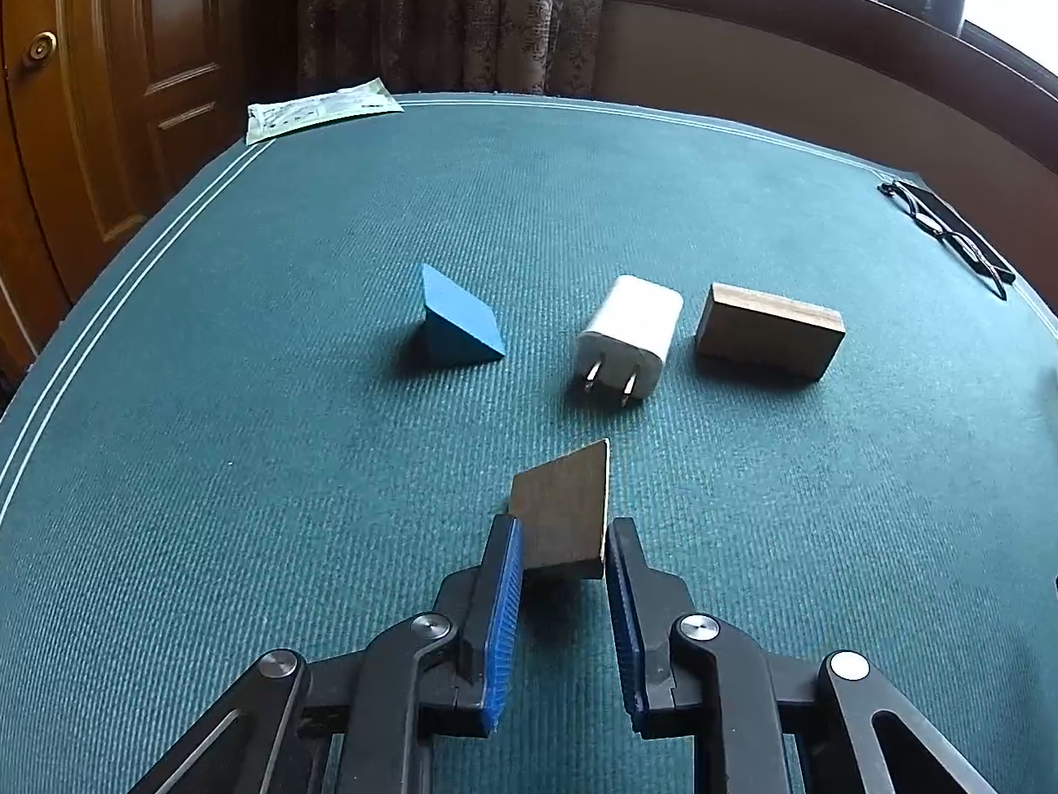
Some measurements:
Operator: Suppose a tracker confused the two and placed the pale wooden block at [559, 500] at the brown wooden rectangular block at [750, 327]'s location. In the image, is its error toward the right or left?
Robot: right
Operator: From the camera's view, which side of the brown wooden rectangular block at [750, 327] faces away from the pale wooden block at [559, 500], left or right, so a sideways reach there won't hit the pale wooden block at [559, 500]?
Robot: right
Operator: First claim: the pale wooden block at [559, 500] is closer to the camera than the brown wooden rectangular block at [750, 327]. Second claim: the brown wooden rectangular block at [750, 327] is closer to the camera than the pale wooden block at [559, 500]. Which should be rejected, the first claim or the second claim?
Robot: the second claim
